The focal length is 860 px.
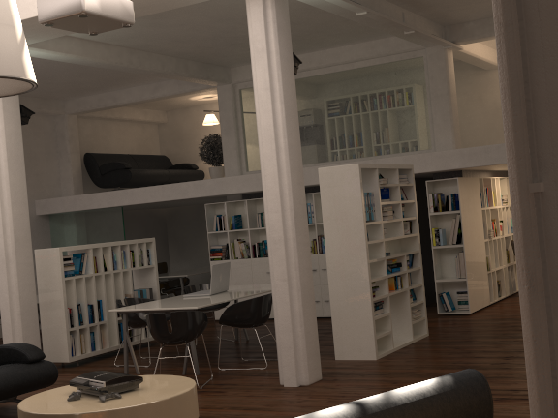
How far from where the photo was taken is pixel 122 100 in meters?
19.8

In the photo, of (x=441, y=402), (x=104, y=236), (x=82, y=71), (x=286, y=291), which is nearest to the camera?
(x=441, y=402)

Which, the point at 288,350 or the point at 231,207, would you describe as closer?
the point at 288,350

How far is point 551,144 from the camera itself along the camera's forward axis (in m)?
2.61

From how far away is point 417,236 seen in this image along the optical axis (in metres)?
13.4

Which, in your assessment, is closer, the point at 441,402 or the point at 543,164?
the point at 543,164

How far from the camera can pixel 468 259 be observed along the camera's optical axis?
15481mm

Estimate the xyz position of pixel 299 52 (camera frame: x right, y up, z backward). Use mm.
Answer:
(420, 3138, -17228)

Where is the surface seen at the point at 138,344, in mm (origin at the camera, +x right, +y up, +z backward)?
(-2544, -2459, -15587)

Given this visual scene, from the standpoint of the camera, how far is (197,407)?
8.02m

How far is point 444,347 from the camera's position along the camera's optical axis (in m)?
12.2

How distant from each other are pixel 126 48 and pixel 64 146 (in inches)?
238

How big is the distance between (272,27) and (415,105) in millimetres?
6586

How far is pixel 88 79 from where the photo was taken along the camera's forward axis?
1822 centimetres

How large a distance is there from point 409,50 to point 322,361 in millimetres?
6957

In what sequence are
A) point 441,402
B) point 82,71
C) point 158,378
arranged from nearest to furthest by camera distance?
point 441,402 < point 158,378 < point 82,71

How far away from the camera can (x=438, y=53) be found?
15968mm

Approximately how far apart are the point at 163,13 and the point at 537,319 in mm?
11305

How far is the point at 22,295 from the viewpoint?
42.2 feet

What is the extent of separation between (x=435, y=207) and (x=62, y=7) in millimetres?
9452

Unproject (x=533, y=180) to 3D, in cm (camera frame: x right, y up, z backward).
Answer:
(78, 9, -262)

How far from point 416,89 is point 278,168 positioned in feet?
22.3

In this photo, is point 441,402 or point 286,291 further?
point 286,291
